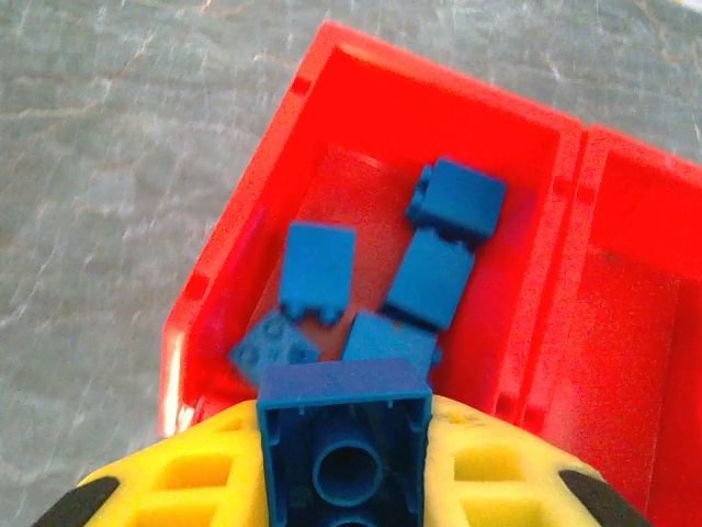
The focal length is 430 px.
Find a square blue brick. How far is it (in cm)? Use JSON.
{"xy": [430, 280], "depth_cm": 20.1}
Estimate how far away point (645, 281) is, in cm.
24.5
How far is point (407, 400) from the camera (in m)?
0.080
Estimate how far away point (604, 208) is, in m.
0.210
